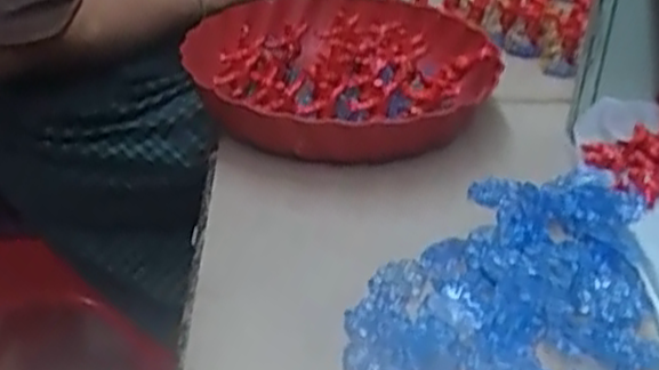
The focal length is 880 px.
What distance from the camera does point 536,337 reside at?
474 millimetres

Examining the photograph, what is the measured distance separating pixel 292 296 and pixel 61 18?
0.340m

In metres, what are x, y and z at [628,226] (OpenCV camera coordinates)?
(0.190, 0.026, 0.560)

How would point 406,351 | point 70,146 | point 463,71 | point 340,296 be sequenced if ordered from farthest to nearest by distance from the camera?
point 70,146 > point 463,71 > point 340,296 > point 406,351

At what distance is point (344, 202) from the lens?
2.029 ft

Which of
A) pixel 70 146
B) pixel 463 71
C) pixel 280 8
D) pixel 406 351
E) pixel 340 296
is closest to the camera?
pixel 406 351

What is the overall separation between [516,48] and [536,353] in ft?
1.499

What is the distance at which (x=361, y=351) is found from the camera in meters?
0.468

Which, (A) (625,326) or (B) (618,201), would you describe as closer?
(A) (625,326)

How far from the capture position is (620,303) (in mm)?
495

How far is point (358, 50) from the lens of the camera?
0.733 m

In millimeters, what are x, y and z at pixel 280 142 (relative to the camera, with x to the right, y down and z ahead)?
(-35, -30, 622)

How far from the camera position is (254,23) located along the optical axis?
747mm

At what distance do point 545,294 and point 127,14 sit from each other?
0.500m

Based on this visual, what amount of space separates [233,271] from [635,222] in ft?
0.919

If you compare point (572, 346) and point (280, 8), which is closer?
point (572, 346)

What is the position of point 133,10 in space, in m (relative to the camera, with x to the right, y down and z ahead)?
(-0.182, -0.161, 0.815)

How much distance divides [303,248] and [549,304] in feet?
0.593

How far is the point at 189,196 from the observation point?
2.868ft

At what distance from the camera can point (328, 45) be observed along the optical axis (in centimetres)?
75.0

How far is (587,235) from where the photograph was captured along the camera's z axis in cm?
54.9

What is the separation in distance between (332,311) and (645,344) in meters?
0.194

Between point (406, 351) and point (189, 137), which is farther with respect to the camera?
point (189, 137)
